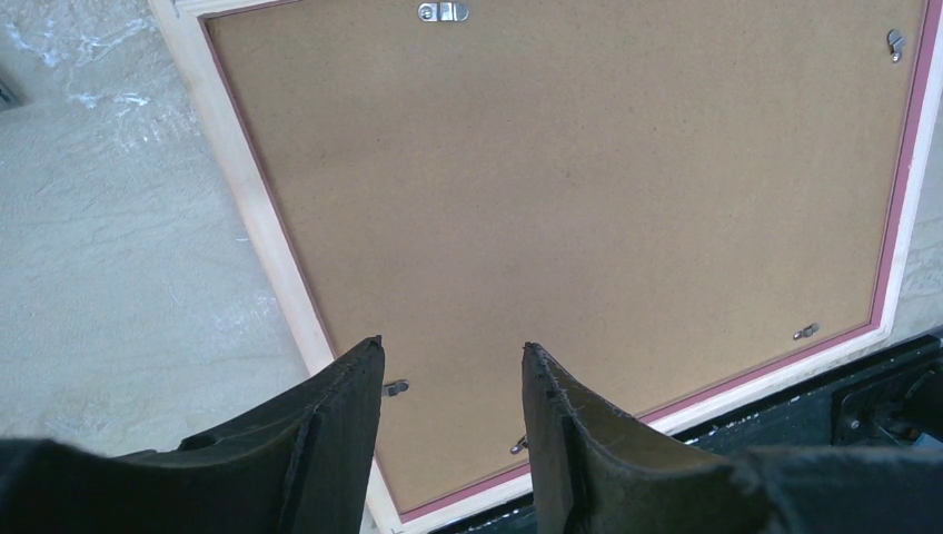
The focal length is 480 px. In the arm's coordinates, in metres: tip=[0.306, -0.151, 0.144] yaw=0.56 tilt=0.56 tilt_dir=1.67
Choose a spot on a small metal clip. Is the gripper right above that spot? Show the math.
Small metal clip: at (895, 39)
Spot straight below the gripper: (401, 243)
Error right in the picture: about 0.327 m
Error up in the picture: about 0.115 m
Picture right, in the arm's axes = (cos(yaw), sin(yaw)) = (cos(0.56), sin(0.56)) = (0.847, 0.531)
Picture up, in the arm's axes = (-sin(yaw), cos(yaw)) = (-0.531, 0.847)
Move = error right * picture right + error up * picture up = 0.327 * (0.847, 0.531) + 0.115 * (-0.531, 0.847) = (0.216, 0.271) m
New position = tip + move = (0.306, -0.151) + (0.216, 0.271) = (0.522, 0.120) m
Length of the move = sqrt(0.216^2 + 0.271^2) = 0.347 m
Lined up (within 0.02 m)? 0.347 >= 0.02, so no
